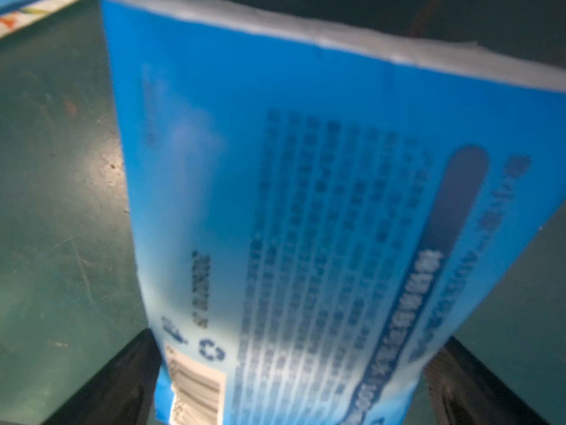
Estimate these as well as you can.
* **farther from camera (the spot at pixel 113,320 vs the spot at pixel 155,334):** the spot at pixel 113,320
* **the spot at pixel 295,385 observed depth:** 3.3 inches
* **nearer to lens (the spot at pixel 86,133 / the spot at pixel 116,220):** the spot at pixel 86,133
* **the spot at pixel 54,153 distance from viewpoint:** 5.2 inches
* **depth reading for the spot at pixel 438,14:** 3.7 inches
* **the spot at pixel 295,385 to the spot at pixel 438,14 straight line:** 4.6 inches
